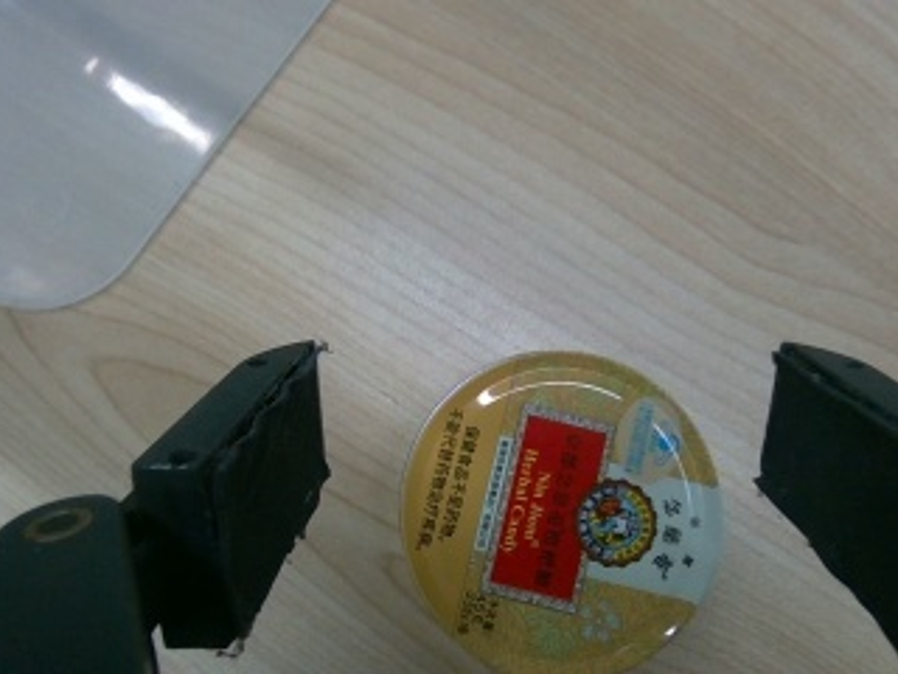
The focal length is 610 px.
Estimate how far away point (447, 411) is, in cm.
13.3
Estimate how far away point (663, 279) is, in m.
0.165
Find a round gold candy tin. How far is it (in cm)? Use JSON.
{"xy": [562, 506], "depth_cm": 13.0}
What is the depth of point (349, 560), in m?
0.150
